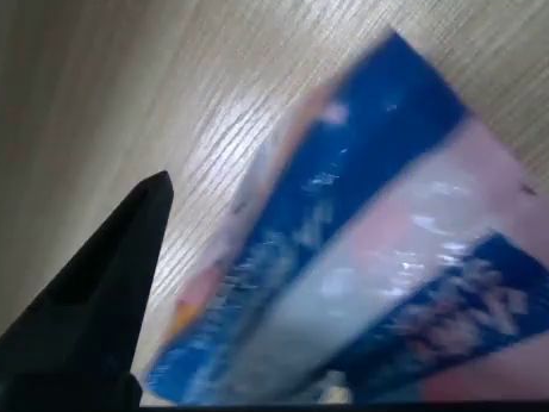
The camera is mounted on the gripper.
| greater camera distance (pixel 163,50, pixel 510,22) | pixel 163,50 |
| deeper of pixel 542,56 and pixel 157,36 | pixel 157,36 |
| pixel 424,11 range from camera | 18.1 cm |
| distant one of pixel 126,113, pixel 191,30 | pixel 126,113 |
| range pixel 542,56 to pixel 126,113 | 24.2 cm |
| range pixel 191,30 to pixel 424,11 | 12.7 cm |
